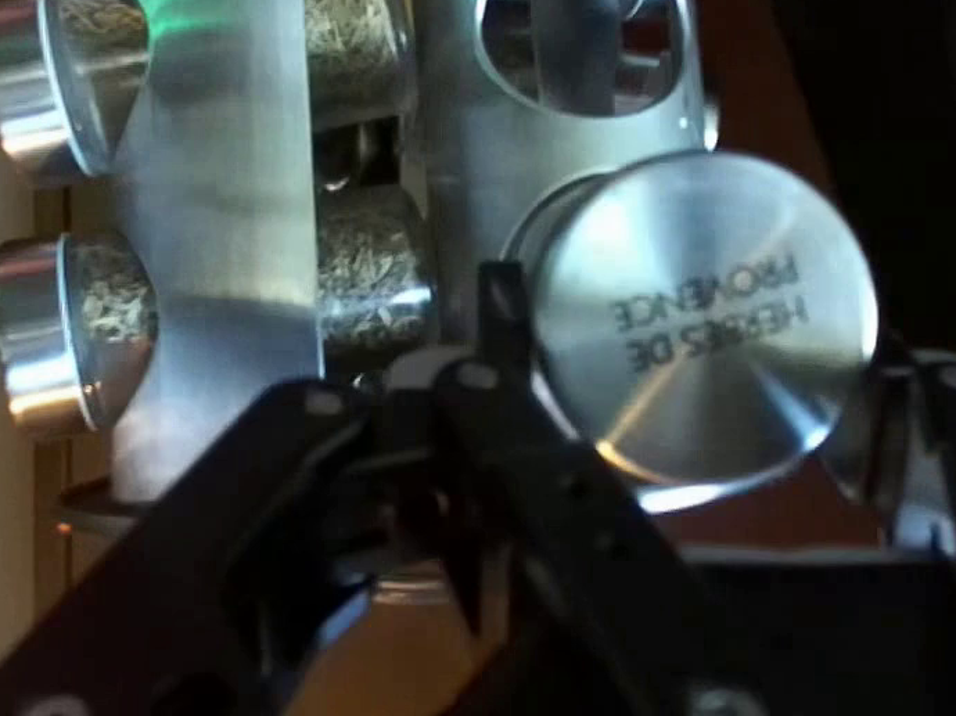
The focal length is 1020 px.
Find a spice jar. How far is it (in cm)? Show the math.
Position in the image: (707, 328)
Endpoints: (645, 160), (764, 481)
Span in the image = √((764 - 645)² + (481 - 160)²) = 342 px
True span ≈ 4.7 cm
Depth = focal length · true span / span in the image = 1020 · 4.7 / 342 = 14.0 cm
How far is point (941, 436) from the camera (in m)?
0.109
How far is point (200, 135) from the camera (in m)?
0.196
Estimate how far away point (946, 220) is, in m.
0.318
